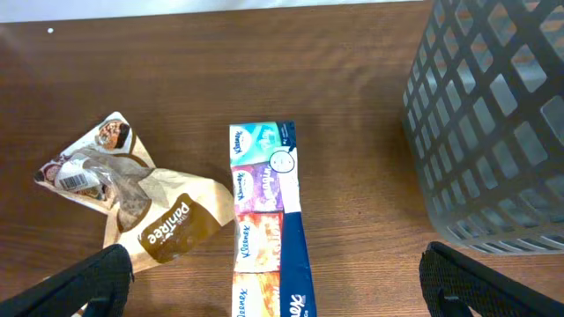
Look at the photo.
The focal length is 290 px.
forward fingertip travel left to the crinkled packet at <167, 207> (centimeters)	17.4
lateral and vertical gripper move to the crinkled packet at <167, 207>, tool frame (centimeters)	left by 11.9 / down by 10.4
